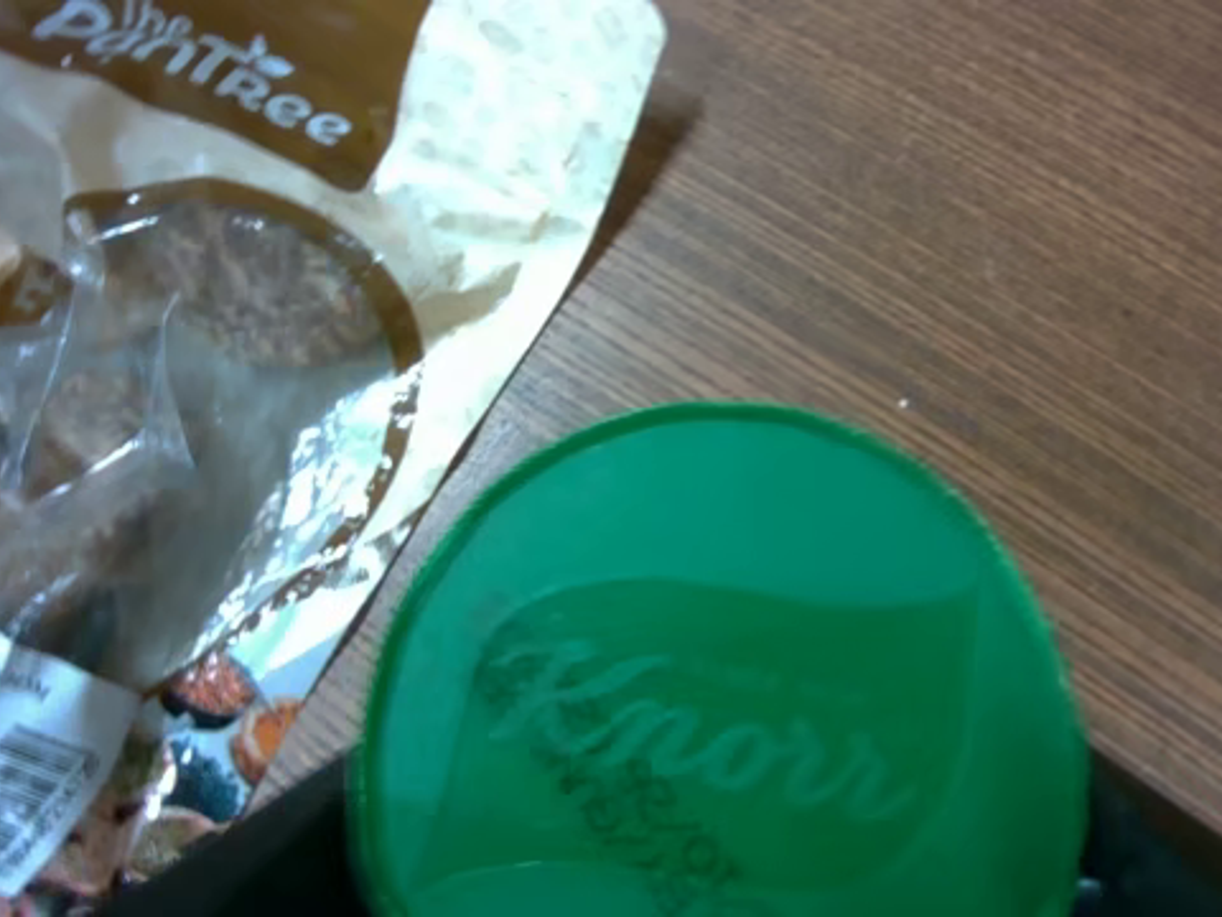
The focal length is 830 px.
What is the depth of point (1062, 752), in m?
0.07
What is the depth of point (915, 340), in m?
0.17
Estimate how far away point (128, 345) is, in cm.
14.9
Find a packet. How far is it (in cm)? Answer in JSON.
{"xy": [260, 194], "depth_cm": 15.0}
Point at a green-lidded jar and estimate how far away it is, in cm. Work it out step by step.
Location: (719, 717)
Edge pixels: (380, 661), (1057, 661)
Size in the image = 1057 - 380 = 677 px
Actual size ≈ 6.1 cm
Depth = focal length * actual size / size in the image = 830 * 6.1 / 677 = 7.5 cm
